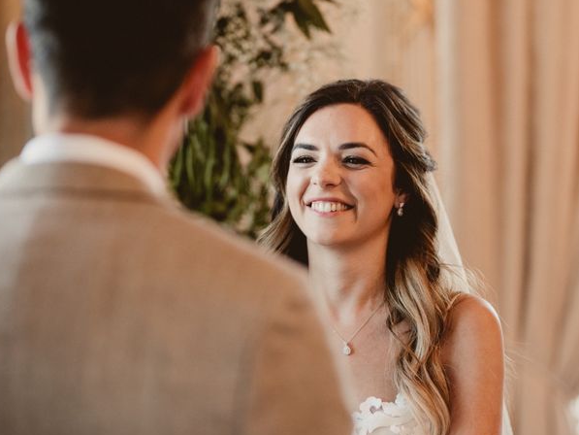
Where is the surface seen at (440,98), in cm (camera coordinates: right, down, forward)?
(56, -44, 381)

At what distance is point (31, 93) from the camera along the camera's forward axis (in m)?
1.04

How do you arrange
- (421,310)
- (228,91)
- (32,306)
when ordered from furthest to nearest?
(228,91), (421,310), (32,306)

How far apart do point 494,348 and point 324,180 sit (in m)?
0.55

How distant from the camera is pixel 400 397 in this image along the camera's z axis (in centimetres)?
239

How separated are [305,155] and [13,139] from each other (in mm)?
912

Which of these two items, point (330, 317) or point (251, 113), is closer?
point (330, 317)

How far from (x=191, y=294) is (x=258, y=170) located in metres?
2.49

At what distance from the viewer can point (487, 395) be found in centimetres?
229

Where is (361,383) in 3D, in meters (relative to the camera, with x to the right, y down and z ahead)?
(0.17, 0.40, 2.47)

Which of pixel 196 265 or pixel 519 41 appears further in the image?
pixel 519 41

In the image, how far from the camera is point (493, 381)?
2306mm

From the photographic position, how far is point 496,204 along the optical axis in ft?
12.0

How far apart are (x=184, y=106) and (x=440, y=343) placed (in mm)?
1516

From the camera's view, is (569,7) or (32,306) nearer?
(32,306)

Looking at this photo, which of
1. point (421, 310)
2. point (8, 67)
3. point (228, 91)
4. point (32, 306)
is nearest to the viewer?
point (32, 306)

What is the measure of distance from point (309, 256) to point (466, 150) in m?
1.26

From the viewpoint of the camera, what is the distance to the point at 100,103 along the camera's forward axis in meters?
0.96

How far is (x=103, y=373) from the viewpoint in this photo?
2.91 ft

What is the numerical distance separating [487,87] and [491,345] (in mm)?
1552

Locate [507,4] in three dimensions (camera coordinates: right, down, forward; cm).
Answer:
(78, -76, 368)

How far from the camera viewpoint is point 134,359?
2.92 ft

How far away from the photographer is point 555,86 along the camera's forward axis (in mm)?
3596
